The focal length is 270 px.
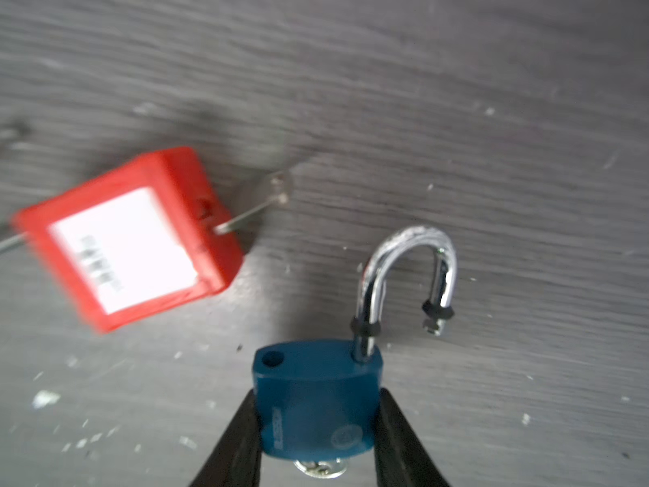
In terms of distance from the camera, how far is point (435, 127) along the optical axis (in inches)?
3.29

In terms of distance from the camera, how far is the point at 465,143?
0.085 meters

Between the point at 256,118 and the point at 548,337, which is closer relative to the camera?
the point at 256,118

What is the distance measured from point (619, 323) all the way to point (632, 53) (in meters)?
0.091

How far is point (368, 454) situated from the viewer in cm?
6.7

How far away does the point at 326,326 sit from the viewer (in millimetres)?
107

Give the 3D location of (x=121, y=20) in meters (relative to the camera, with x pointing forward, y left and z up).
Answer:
(0.072, 0.054, 0.056)

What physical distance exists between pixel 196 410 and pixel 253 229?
0.288ft

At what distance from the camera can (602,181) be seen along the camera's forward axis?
91mm

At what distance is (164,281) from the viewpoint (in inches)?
2.99

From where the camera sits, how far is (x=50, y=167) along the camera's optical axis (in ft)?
0.277

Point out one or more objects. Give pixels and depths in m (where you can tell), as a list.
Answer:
- silver key (321, 468)
- blue padlock (316, 421): 0.077 m

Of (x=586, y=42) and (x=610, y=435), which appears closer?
(x=586, y=42)

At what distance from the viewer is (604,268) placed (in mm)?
102

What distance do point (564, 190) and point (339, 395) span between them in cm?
9.5

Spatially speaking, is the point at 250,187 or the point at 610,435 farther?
the point at 610,435

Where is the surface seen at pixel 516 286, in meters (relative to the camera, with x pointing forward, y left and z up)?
(0.104, -0.072, -0.015)

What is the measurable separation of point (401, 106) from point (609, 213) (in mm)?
80
